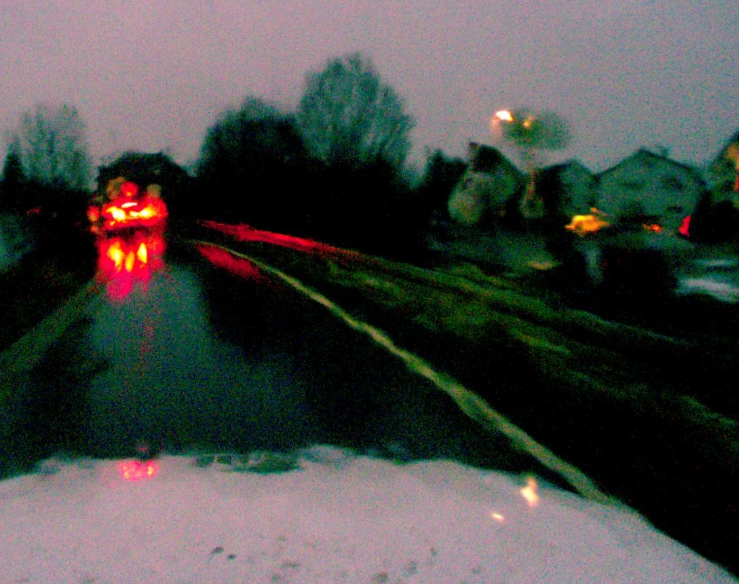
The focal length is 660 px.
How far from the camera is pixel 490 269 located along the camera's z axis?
34.7m

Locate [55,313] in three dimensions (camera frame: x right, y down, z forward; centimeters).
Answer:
(-412, 32, 813)

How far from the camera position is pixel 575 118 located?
24.0 feet

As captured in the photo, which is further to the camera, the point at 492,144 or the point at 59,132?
the point at 59,132

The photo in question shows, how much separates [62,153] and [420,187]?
32.0 m

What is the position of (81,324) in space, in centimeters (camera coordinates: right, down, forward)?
(-385, 48, 836)

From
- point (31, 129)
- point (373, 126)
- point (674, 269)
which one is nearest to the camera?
point (31, 129)

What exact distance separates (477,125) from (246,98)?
94.7 feet

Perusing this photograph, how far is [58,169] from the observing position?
1280 centimetres

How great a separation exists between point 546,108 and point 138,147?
5641cm

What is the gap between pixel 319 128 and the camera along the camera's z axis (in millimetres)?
22449

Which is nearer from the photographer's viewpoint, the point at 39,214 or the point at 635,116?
the point at 635,116

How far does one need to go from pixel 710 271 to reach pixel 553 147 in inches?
687

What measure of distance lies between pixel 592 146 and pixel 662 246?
19.3 metres

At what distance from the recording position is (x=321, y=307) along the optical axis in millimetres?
10355

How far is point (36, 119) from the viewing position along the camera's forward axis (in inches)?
479

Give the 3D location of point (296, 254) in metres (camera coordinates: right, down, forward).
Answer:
(-2.21, -1.06, 19.23)

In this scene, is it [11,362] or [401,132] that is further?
[401,132]

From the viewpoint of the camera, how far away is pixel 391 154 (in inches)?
891

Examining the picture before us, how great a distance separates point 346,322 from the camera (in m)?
8.91

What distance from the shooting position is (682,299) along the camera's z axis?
2160 centimetres

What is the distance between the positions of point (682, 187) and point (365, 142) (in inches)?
2718

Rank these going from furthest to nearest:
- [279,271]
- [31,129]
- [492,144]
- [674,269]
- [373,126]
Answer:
[674,269] → [373,126] → [279,271] → [31,129] → [492,144]
